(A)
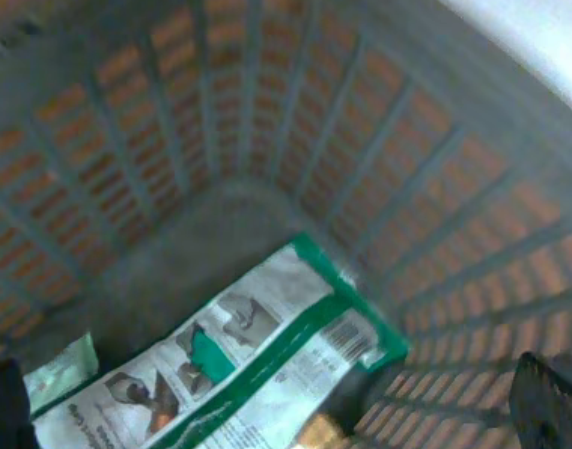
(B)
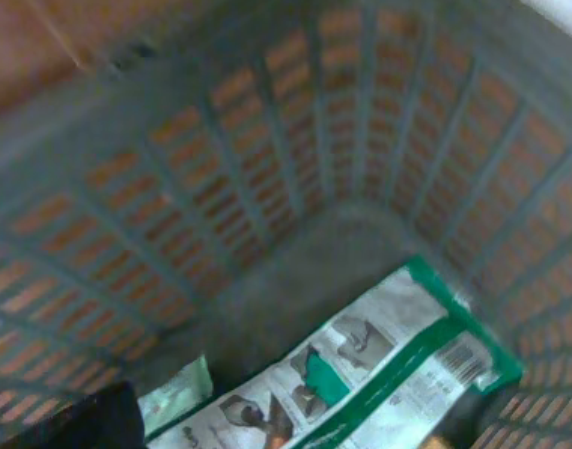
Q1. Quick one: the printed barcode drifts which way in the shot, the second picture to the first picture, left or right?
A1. left

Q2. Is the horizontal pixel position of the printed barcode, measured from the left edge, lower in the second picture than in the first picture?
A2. no

